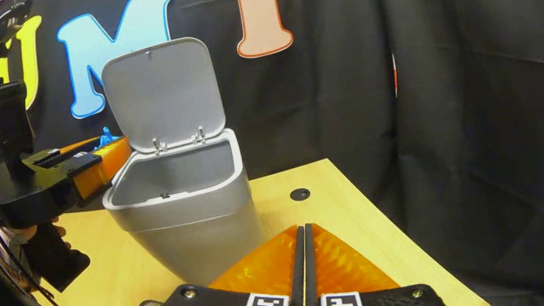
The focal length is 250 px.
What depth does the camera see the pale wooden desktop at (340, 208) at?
Looks like 52.6cm.
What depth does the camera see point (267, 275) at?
Looks like 9.5cm.
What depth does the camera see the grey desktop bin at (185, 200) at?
Looks like 25.3cm.
